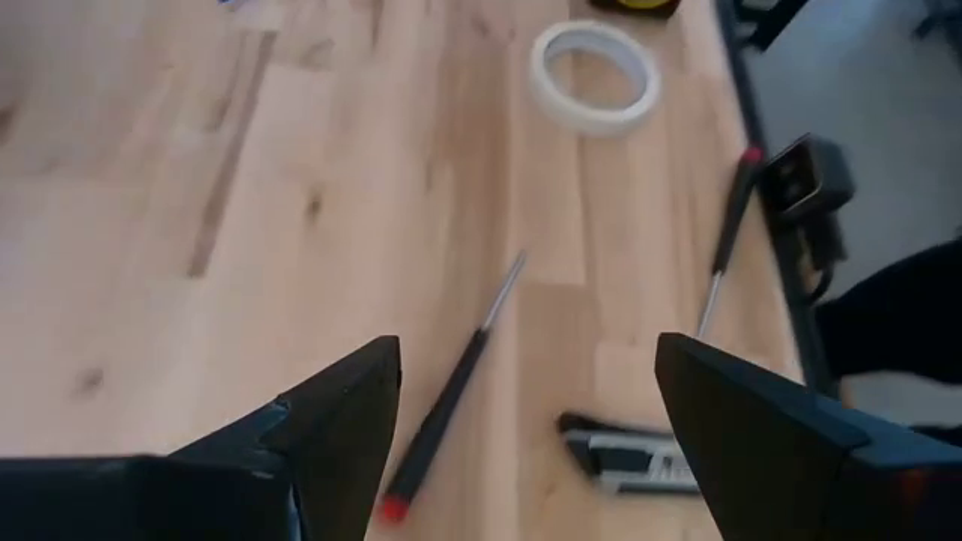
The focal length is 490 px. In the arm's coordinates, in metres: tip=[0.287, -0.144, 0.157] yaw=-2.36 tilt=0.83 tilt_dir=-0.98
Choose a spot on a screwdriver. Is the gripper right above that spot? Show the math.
Screwdriver: pixel (450, 406)
Going straight down, the gripper lands at: (443, 448)
Error right in the image ≈ 0.003 m
Error up in the image ≈ 0.020 m
Image right, in the arm's axes = (cos(yaw), sin(yaw)) = (cos(-2.36), sin(-2.36)) = (-0.710, -0.704)
Image up, in the arm's axes = (-sin(yaw), cos(yaw)) = (0.704, -0.710)
Move = error right · image right + error up · image up = 0.003 · (-0.710, -0.704) + 0.020 · (0.704, -0.710) = (0.012, -0.016) m
Goal = tip + move = (0.287, -0.144) + (0.012, -0.016) = (0.299, -0.160) m
Distance to move = √(0.012² + (-0.016)²) = 0.02000 m
Lined up (within 0.02 m)? 0.02000 ≥ 0.02, so no
